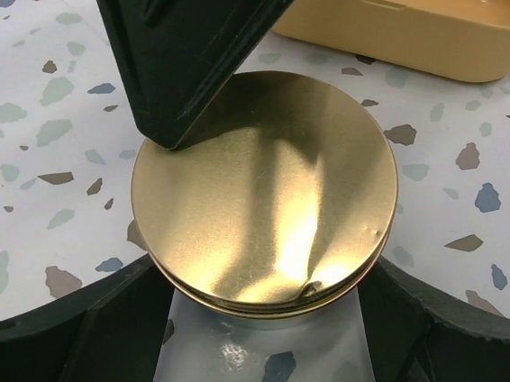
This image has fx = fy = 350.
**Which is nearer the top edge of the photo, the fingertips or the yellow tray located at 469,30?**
the yellow tray located at 469,30

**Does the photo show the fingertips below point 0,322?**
no

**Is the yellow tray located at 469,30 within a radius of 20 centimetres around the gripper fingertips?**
yes

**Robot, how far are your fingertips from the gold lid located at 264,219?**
5.1 centimetres

